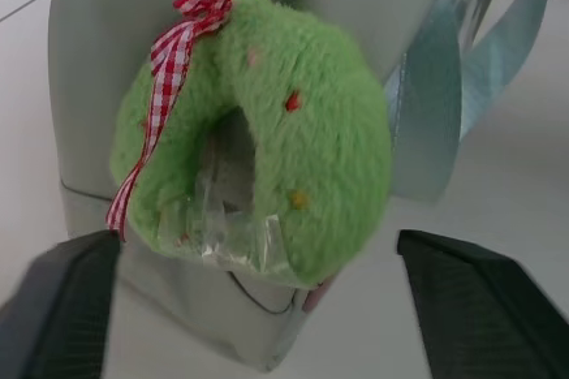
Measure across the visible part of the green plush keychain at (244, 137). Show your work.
Physical size ≈ 6.1 cm
Edges: (135, 79), (383, 212)
Size in pixels = √((383 − 135)² + (212 − 79)²) = 281 px
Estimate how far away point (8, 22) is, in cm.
31.0
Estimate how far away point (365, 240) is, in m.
0.098
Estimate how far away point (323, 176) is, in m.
0.095
